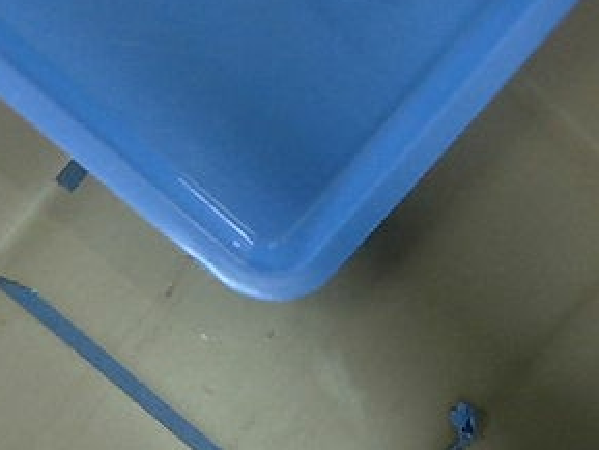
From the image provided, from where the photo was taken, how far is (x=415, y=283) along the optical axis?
0.492 m

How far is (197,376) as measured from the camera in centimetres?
49.4

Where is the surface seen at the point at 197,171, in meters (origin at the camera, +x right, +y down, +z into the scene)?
(-0.049, -0.026, 0.465)

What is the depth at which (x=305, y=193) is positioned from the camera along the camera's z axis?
0.469 meters

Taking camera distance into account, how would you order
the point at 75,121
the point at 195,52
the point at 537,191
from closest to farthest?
the point at 75,121
the point at 195,52
the point at 537,191

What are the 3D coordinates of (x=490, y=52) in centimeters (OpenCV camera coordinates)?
(8.1, -7.3, 41.7)

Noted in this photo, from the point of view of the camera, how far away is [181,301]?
0.485m

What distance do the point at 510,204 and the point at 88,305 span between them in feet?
0.713

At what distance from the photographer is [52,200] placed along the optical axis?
469mm

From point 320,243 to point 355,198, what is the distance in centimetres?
3.3

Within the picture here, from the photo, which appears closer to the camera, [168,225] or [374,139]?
[168,225]

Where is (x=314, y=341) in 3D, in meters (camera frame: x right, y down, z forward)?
(0.007, 0.059, 0.493)

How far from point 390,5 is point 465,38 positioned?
0.125 ft

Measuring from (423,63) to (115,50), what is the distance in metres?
0.144

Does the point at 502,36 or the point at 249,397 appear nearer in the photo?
the point at 502,36

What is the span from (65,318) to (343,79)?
18.1 centimetres

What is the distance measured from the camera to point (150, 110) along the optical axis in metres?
0.457

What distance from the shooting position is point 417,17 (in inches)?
17.86

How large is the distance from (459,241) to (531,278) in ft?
0.140

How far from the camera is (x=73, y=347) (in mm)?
487

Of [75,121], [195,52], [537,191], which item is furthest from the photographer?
[537,191]

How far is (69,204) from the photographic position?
1.542ft

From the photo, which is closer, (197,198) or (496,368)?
(197,198)
